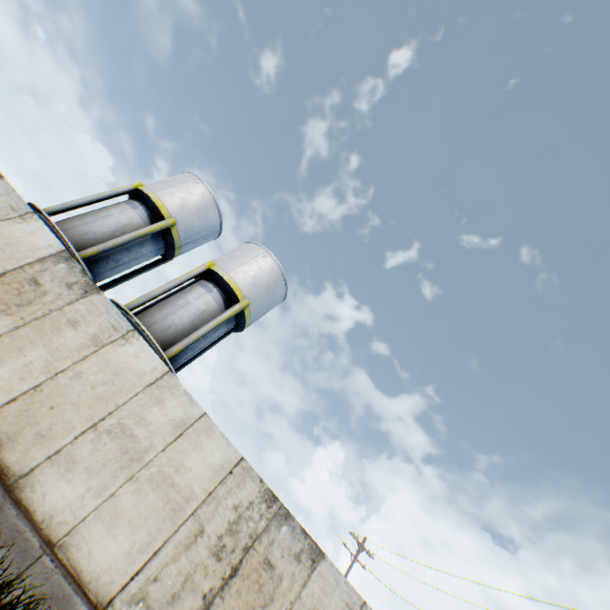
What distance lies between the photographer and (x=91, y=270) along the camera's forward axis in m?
14.0

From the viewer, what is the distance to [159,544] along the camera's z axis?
527 centimetres

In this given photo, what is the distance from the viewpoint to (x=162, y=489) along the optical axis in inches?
222

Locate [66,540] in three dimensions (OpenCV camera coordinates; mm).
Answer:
(-3801, 3755, 4855)

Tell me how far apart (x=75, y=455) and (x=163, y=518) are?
1.91 m

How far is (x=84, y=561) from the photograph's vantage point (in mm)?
4828

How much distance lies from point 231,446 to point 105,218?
521 inches

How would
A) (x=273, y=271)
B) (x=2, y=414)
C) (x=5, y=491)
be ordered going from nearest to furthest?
(x=5, y=491) → (x=2, y=414) → (x=273, y=271)

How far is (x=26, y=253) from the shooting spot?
6590 mm

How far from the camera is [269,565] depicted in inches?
225

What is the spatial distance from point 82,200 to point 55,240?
923 centimetres

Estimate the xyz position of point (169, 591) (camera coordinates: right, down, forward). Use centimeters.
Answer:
(-225, 474, 505)

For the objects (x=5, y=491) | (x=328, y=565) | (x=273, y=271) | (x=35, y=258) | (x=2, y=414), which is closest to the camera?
(x=5, y=491)

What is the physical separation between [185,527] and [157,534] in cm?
45

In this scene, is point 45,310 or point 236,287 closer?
point 45,310

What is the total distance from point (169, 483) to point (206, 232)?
1446 cm

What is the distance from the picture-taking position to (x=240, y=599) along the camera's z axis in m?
5.35

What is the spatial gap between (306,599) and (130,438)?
4.48 m

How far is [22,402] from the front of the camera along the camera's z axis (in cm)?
543

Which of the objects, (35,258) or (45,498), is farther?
(35,258)

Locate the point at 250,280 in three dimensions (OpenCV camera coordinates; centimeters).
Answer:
(-278, -123, 1548)

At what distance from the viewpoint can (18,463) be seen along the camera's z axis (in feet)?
16.6

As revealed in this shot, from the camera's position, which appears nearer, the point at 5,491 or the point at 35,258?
the point at 5,491
